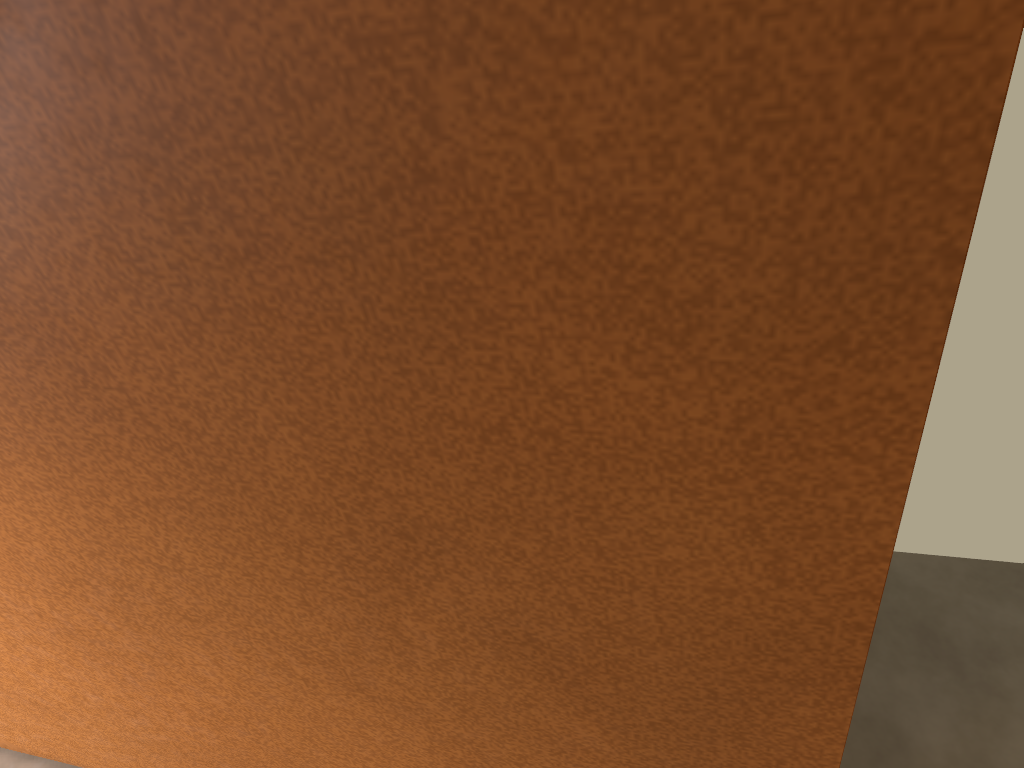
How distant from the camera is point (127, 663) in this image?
1732 mm

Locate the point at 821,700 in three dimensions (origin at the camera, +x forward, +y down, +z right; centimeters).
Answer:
(109.6, 48.0, 46.9)

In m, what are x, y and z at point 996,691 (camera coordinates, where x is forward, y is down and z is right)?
(2.164, 0.920, 1.449)

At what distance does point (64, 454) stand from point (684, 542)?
1009mm

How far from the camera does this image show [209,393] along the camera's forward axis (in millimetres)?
1006

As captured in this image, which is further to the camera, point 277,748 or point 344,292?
point 277,748

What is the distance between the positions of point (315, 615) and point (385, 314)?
748mm

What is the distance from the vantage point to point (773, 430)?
31.33 inches

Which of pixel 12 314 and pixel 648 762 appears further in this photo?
pixel 648 762

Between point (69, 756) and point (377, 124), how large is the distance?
2.627m

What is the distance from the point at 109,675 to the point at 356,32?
5.901 ft

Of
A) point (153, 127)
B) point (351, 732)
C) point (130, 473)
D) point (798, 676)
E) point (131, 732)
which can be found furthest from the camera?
point (131, 732)

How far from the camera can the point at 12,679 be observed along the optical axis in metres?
2.034

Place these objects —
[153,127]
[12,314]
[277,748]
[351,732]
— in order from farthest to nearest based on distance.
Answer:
[277,748] > [351,732] > [12,314] > [153,127]

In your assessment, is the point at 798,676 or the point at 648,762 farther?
the point at 648,762

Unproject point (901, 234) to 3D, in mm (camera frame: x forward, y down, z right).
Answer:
(626, -129, 337)

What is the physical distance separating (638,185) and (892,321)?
27.2 centimetres

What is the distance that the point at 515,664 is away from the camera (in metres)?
1.263

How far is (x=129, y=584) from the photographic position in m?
1.455

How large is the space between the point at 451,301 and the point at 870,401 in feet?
1.478

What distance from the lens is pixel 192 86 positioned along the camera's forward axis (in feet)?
2.332

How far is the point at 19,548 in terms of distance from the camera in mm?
1480

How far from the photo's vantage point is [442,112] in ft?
2.173
